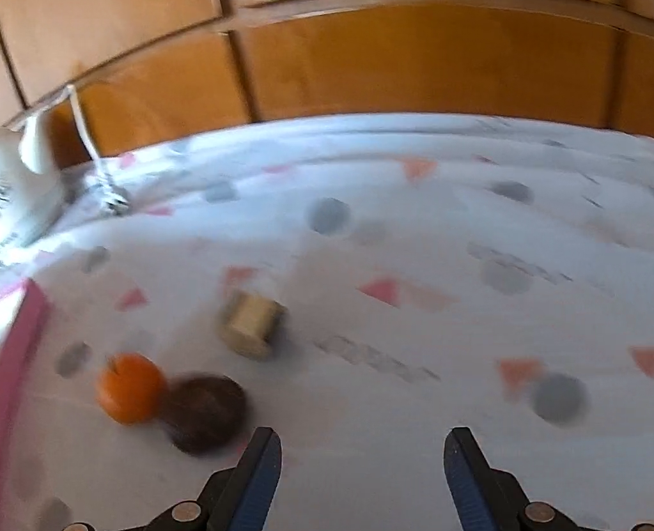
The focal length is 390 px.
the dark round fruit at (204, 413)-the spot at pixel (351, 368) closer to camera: the dark round fruit at (204, 413)
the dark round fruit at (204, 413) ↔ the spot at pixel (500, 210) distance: 0.229 meters
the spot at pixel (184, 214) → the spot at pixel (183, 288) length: 0.078 meters
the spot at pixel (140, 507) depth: 0.150 meters
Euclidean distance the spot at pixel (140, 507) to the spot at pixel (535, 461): 0.189 meters
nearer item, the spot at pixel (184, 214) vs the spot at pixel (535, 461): the spot at pixel (535, 461)
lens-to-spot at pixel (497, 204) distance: 0.261 meters
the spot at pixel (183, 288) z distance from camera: 0.268 meters
